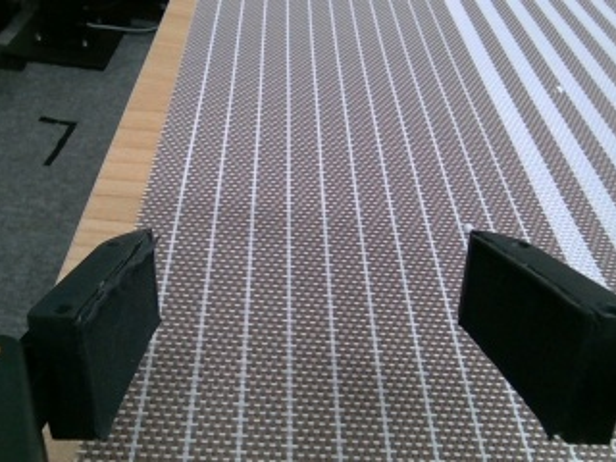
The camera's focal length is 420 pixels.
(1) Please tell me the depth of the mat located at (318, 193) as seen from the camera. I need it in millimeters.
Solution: 158 mm
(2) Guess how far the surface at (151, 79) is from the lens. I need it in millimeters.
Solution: 182 mm
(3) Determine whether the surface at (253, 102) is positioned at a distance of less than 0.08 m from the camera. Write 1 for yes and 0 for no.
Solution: 0
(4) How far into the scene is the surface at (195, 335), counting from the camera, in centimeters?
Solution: 11.9 cm
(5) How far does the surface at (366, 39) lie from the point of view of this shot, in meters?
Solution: 0.228 m
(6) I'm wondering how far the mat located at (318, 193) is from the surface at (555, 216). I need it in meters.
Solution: 0.094 m
